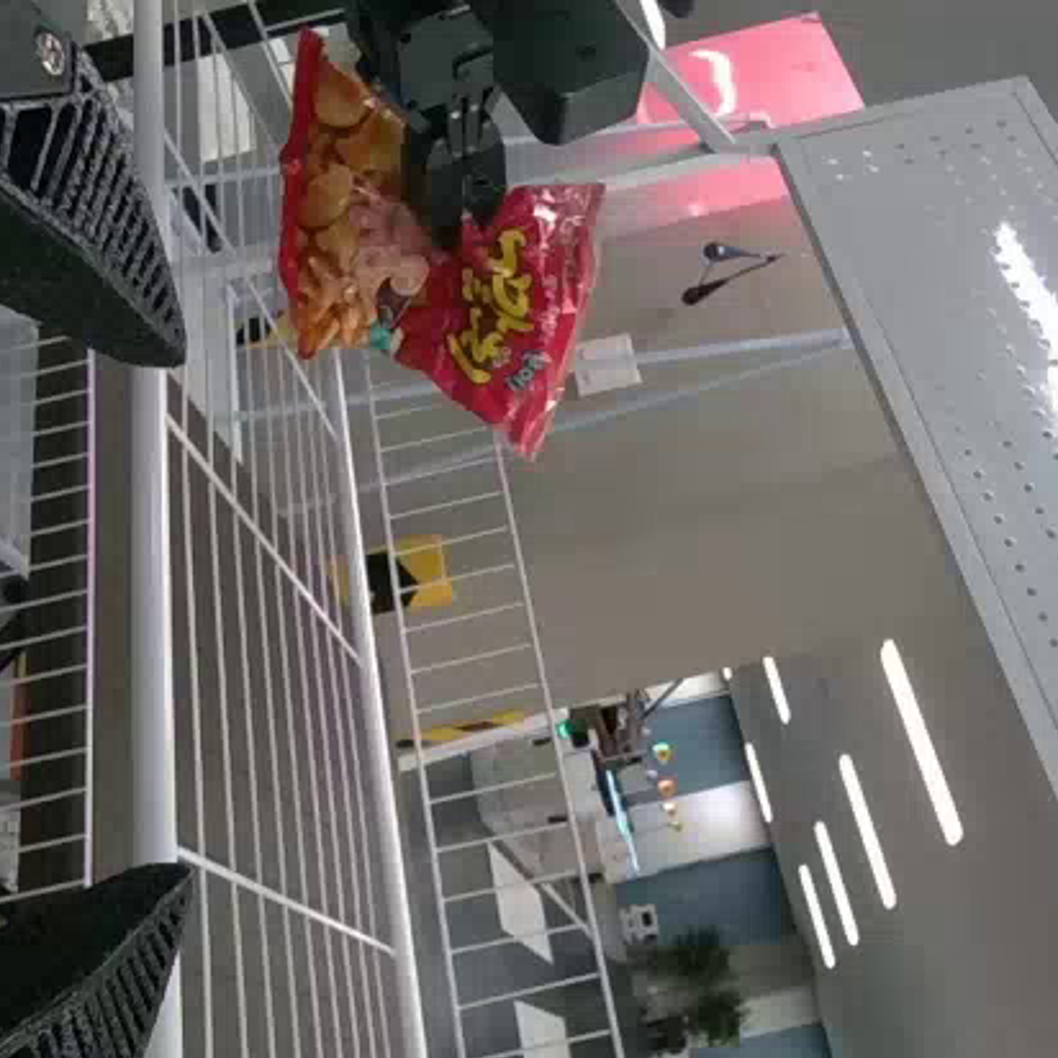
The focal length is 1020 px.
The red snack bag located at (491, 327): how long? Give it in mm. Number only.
140
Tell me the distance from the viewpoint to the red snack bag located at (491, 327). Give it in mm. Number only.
613
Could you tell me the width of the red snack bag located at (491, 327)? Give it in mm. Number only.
94
